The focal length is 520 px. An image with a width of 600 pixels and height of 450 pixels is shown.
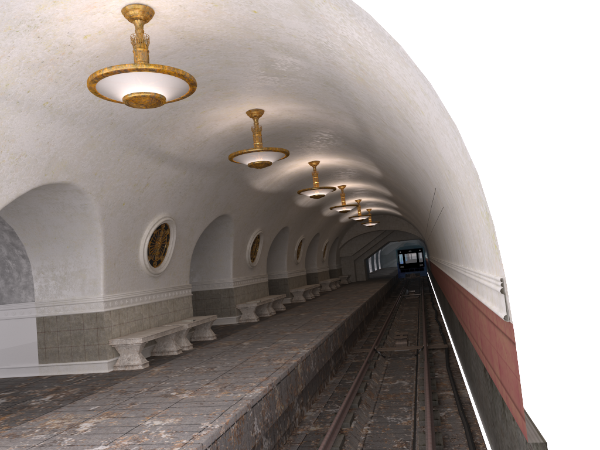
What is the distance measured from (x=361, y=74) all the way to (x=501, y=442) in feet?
12.9

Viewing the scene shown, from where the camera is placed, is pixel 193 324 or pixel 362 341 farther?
pixel 362 341

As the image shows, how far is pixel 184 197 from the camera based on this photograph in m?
10.4

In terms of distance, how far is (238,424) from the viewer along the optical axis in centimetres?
524

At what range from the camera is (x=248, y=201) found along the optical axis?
13.8 metres

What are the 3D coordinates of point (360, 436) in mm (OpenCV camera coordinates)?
(882, 3082, 7560)

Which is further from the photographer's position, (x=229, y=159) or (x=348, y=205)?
(x=348, y=205)

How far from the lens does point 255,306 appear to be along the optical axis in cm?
1424

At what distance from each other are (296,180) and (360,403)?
24.7ft

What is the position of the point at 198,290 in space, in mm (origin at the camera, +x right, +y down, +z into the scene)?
(-2823, 1825, 14514)

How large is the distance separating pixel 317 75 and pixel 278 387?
13.0 feet

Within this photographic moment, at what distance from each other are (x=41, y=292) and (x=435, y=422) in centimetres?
663

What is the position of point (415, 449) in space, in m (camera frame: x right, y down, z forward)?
(1.48, 2.90, 6.70)

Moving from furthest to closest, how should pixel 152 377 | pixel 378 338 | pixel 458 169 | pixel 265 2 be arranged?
pixel 378 338 → pixel 152 377 → pixel 265 2 → pixel 458 169

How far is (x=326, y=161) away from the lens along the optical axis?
43.7ft

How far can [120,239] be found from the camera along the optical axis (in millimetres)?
8898

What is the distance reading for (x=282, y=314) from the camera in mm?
15464

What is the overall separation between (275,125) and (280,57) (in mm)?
3546

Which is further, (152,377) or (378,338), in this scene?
(378,338)

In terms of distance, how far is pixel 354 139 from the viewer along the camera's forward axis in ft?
31.8

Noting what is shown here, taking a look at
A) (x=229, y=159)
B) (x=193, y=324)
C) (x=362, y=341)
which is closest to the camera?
(x=229, y=159)

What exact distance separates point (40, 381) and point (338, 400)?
4919mm

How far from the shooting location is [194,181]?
1035cm
